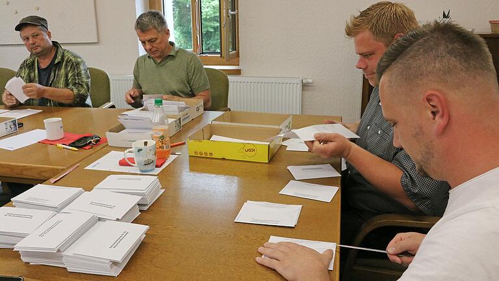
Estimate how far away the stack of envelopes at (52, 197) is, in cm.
118.6
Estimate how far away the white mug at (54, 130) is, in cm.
185.4
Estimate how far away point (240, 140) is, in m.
1.615
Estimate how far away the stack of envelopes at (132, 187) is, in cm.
127.3
